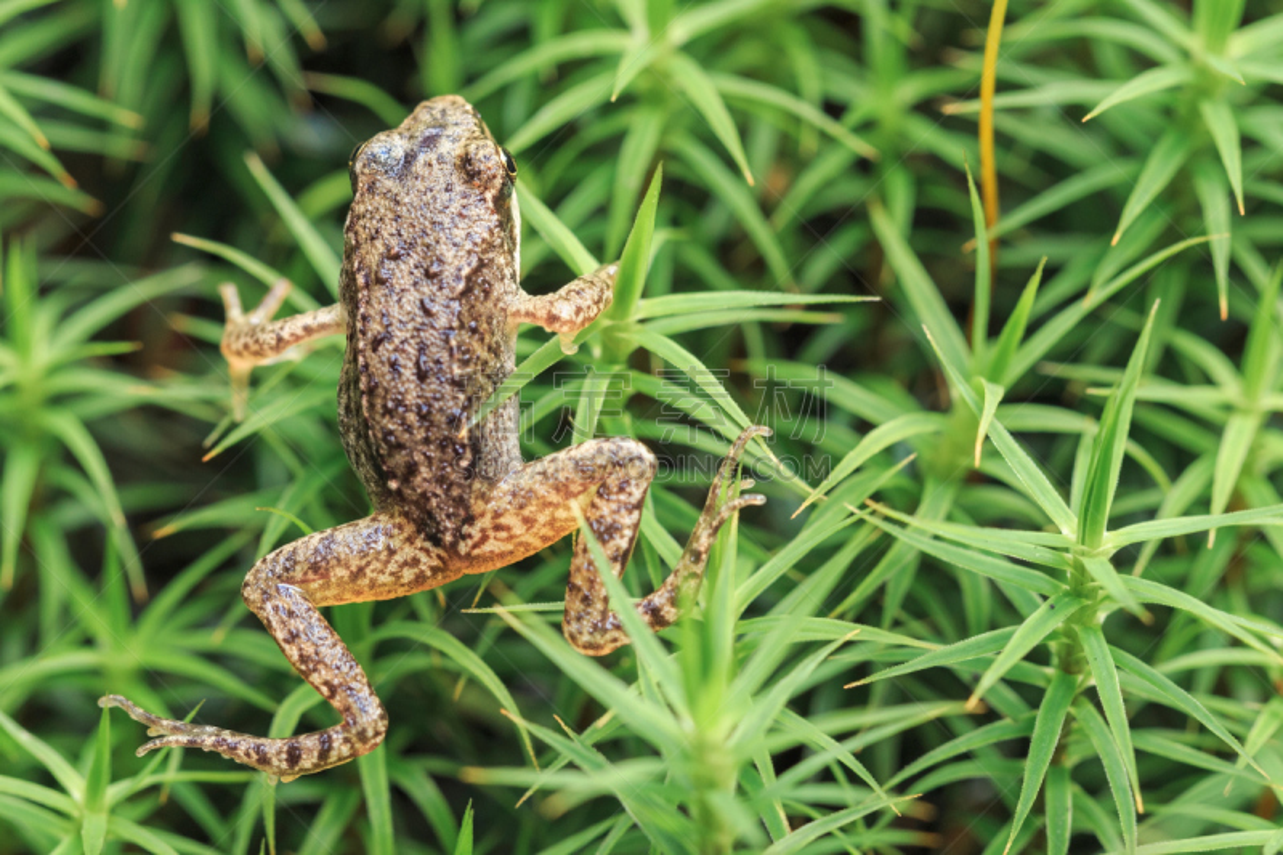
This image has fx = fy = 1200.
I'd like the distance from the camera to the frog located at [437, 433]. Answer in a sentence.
The frog located at [437, 433] sits about 2.0 inches away.
